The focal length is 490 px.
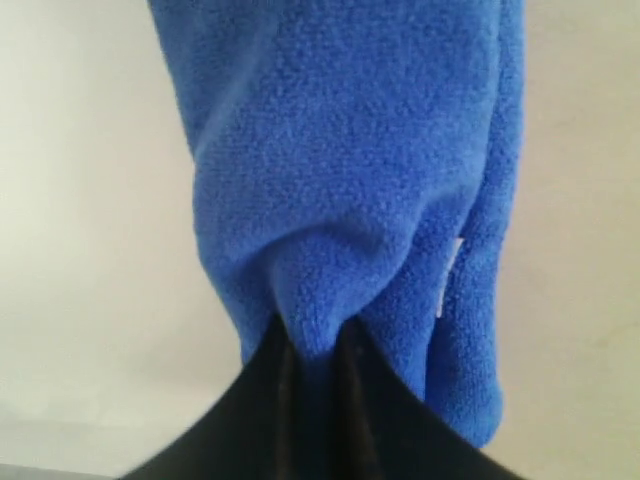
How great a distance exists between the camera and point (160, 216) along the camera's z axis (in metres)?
0.170

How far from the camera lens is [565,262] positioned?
5.20 inches

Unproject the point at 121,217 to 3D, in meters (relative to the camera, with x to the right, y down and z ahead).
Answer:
(-0.070, -0.001, 0.176)

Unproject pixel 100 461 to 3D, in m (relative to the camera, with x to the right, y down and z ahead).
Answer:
(-0.098, 0.109, 0.223)

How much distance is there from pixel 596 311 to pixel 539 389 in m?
0.030

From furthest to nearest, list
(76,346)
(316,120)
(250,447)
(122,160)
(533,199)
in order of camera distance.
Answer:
(76,346) > (122,160) > (533,199) > (316,120) > (250,447)

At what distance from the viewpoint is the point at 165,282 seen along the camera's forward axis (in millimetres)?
179

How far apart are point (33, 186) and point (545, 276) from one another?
17.7 cm

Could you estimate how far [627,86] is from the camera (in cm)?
11.5

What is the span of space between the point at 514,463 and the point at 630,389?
0.043 meters

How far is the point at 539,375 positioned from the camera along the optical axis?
14.4 centimetres

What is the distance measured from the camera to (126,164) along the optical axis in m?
0.167

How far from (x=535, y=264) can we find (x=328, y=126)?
0.237ft

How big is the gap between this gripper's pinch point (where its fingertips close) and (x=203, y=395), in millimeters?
90

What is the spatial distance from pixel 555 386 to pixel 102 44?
6.71 inches

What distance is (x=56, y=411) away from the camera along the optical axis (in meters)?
0.224

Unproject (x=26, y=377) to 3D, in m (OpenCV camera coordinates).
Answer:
(-0.132, 0.071, 0.224)

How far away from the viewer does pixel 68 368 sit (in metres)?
0.213

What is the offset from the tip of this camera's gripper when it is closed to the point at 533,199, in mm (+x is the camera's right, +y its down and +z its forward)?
(57, -37, 9)

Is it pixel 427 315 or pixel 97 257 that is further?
pixel 97 257

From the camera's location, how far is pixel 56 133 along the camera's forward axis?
0.567ft

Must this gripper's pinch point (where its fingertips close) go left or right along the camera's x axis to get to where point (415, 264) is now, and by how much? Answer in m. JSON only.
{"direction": "right", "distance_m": 0.023}

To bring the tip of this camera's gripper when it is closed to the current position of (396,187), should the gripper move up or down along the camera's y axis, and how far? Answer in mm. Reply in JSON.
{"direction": "up", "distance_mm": 39}

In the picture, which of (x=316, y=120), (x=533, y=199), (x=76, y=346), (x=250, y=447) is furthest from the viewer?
(x=76, y=346)

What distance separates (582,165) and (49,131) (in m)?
0.168

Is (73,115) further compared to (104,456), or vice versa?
(104,456)

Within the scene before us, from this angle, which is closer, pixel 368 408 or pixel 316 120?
pixel 368 408
